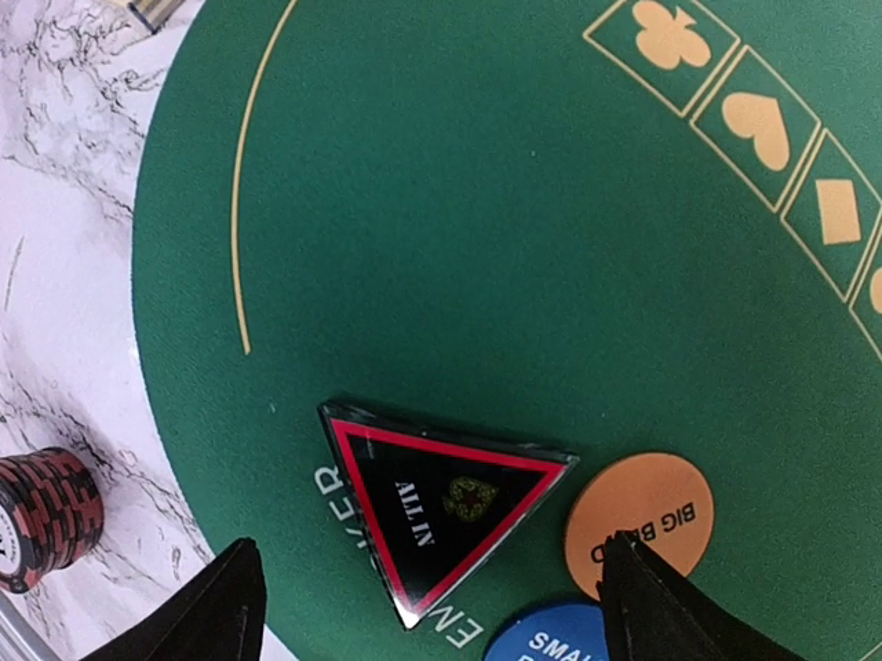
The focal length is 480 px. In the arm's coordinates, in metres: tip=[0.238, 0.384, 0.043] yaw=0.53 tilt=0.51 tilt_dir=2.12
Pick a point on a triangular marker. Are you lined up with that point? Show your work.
Triangular marker: pixel (438, 495)
Where the gripper would land: (434, 531)
Offset right in the picture ~ 0.002 m
Offset up in the picture ~ 0.011 m
Picture right, in the arm's axes = (cos(yaw), sin(yaw)) = (cos(0.53), sin(0.53)) = (0.863, 0.506)
Picture up, in the arm's axes = (-sin(yaw), cos(yaw)) = (-0.506, 0.863)
Move = offset right * picture right + offset up * picture up = 0.002 * (0.863, 0.506) + 0.011 * (-0.506, 0.863) = (-0.004, 0.011) m
Target = tip + move = (0.238, 0.384) + (-0.004, 0.011) = (0.234, 0.395) m
Distance to move = sqrt((-0.004)**2 + 0.011**2) = 0.012 m
Lined up (within 0.02 m)? 0.012 < 0.02, so yes
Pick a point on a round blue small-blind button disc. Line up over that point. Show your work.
Round blue small-blind button disc: pixel (565, 632)
Where the gripper would land: (434, 531)
Offset right in the picture ~ 0.040 m
Offset up in the picture ~ -0.039 m
Picture right, in the arm's axes = (cos(yaw), sin(yaw)) = (cos(0.53), sin(0.53)) = (0.863, 0.506)
Picture up, in the arm's axes = (-sin(yaw), cos(yaw)) = (-0.506, 0.863)
Move = offset right * picture right + offset up * picture up = 0.040 * (0.863, 0.506) + (-0.039) * (-0.506, 0.863) = (0.054, -0.013) m
Target = tip + move = (0.238, 0.384) + (0.054, -0.013) = (0.292, 0.371) m
Distance to move = sqrt(0.054**2 + (-0.013)**2) = 0.056 m
Lined up before moving (within 0.02 m)? 0.056 >= 0.02, so no
